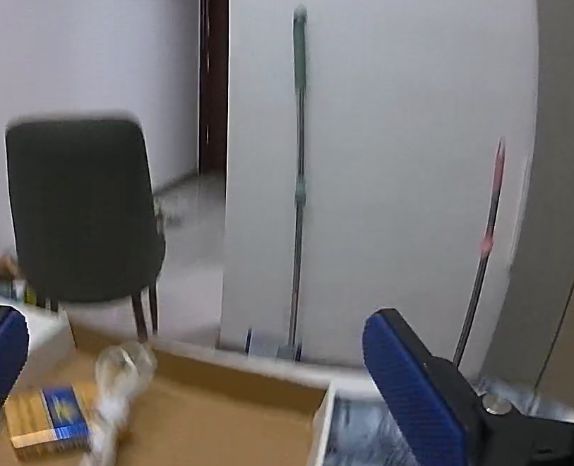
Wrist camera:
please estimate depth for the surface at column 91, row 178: approximately 0.95 m
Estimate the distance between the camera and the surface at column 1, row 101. approximately 1.72 m
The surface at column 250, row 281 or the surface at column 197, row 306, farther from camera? the surface at column 197, row 306
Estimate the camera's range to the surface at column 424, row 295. approximately 1.36 m
